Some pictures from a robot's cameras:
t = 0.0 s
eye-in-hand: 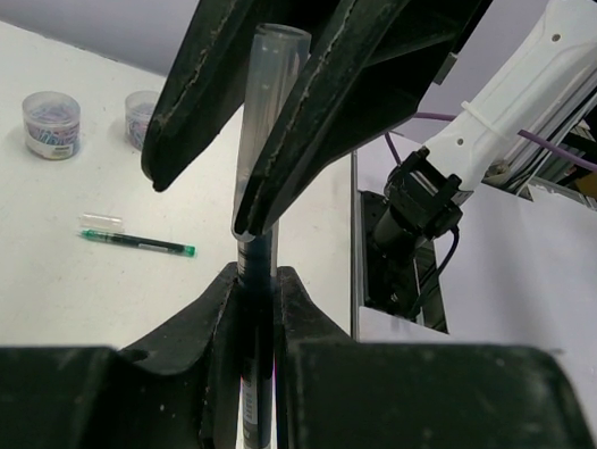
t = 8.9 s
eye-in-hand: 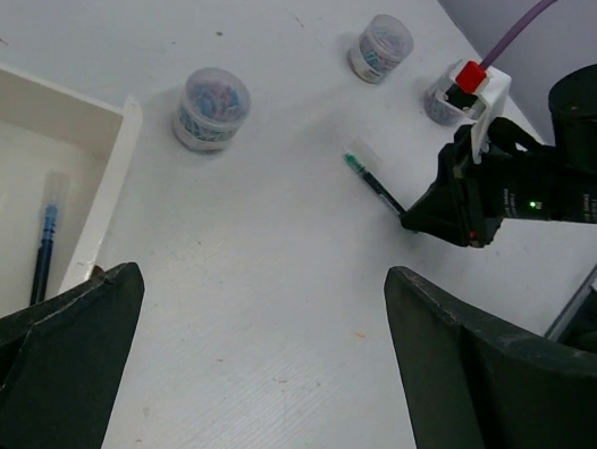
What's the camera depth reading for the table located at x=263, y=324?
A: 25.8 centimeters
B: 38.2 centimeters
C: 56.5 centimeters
B
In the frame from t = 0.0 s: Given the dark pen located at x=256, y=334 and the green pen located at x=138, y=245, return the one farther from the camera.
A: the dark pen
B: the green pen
B
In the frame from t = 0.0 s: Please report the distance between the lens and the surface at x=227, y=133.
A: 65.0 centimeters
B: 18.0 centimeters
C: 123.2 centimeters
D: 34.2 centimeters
A
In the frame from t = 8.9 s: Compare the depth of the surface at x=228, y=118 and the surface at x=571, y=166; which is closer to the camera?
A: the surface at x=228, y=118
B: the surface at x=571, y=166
B
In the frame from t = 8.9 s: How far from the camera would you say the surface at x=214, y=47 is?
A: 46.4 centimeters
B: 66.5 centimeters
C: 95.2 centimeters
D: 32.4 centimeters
A
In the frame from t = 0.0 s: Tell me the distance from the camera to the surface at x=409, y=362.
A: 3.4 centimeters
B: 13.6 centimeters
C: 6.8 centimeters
A
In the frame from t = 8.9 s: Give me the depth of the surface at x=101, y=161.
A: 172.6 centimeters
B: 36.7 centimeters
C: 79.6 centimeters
B
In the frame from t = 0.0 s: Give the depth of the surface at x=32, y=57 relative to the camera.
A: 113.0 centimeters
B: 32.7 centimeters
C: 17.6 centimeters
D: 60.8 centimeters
D
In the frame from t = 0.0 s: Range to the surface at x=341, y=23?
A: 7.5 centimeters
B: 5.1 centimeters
A
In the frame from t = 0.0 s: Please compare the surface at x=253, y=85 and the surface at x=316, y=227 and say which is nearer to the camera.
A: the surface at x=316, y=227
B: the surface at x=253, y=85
B
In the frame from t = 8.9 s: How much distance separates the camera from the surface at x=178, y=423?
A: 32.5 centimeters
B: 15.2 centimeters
A
